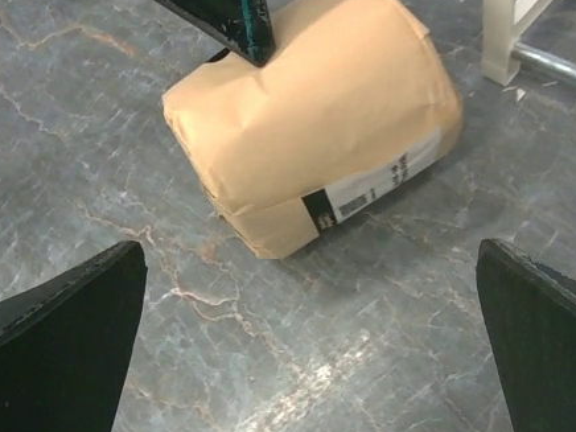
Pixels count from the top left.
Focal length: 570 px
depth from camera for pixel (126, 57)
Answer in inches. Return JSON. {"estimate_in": 16.9}
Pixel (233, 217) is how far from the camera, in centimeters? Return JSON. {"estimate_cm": 24.5}
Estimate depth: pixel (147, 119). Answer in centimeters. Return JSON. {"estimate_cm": 39.3}
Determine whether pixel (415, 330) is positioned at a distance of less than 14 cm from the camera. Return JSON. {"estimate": false}
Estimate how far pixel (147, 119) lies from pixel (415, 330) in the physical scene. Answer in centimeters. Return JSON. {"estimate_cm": 23.1}
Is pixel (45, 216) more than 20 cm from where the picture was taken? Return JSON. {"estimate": true}
